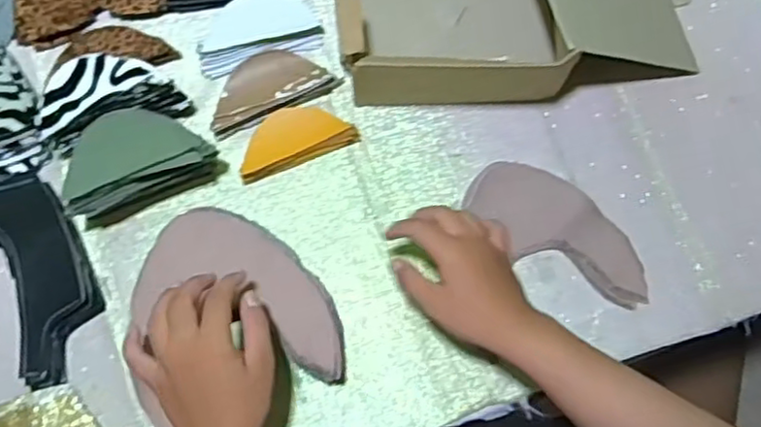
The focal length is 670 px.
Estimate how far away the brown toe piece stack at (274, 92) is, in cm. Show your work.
Edges: (211, 129), (335, 75)
True span ≈ 13.0 cm
Apparent span = √((335 − 211)² + (129 − 75)²) = 135 px
Depth = focal length × true span / apparent span = 670 × 13.0 / 135 = 64.5 cm
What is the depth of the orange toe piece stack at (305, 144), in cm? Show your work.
Edges: (239, 171), (356, 127)
True span ≈ 11.7 cm
Apparent span = √((356 − 239)² + (171 − 127)²) = 125 px
Depth = focal length × true span / apparent span = 670 × 11.7 / 125 = 62.7 cm
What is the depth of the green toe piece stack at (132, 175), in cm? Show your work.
Edges: (67, 212), (215, 147)
True span ≈ 14.1 cm
Apparent span = √((215 − 67)² + (212 − 147)²) = 162 px
Depth = focal length × true span / apparent span = 670 × 14.1 / 162 = 58.3 cm
